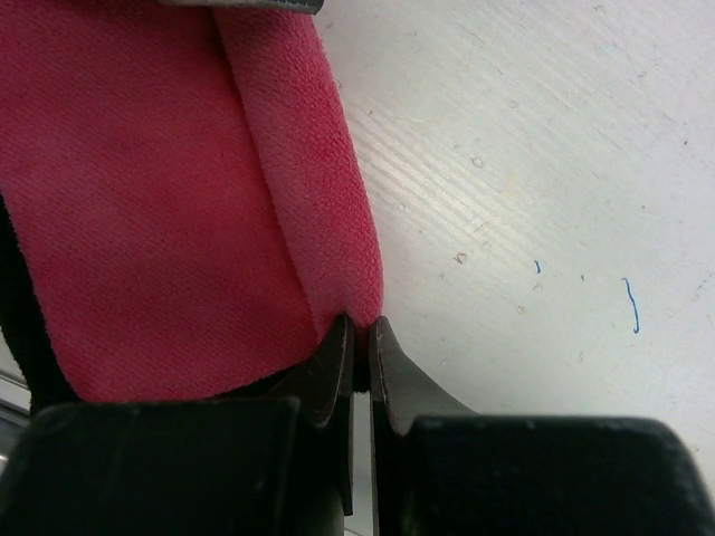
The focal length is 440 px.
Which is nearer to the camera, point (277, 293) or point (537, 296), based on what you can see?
point (277, 293)

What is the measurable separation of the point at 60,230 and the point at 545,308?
0.172 m

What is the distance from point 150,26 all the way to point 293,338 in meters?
0.109

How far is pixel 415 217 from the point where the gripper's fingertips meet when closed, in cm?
4.5

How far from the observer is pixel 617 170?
16.9 centimetres

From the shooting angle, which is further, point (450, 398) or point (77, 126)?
point (77, 126)

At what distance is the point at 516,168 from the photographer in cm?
16.4

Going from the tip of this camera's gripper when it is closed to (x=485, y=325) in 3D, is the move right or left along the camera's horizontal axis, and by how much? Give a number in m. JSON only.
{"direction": "right", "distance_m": 0.047}

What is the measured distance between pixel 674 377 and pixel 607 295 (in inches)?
1.94

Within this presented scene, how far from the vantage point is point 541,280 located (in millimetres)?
170

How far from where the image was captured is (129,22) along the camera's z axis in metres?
0.133

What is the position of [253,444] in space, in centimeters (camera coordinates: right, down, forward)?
(-0.8, 1.3, 3.3)

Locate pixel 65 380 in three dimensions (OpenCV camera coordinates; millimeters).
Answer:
(-98, 34, 141)

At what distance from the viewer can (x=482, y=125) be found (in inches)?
6.32

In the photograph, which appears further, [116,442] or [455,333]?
[455,333]

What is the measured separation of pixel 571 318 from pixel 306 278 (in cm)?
10.7

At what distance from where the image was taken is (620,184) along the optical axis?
0.170m

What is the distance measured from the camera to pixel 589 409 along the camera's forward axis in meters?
0.180

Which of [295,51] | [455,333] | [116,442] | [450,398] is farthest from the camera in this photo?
[455,333]

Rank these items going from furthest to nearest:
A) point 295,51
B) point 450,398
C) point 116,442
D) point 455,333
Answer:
point 455,333 > point 295,51 > point 450,398 > point 116,442

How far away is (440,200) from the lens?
16.2 cm

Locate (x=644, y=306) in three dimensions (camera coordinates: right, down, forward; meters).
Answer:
(0.113, 0.013, 0.177)

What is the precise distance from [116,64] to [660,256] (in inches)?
8.19

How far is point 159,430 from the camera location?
33 mm

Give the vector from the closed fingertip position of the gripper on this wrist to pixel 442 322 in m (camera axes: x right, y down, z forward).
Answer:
(0.030, 0.000, 0.018)

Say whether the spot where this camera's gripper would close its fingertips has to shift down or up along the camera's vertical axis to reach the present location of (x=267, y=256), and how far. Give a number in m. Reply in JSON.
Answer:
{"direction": "up", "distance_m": 0.024}

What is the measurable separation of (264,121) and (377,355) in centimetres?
8.1
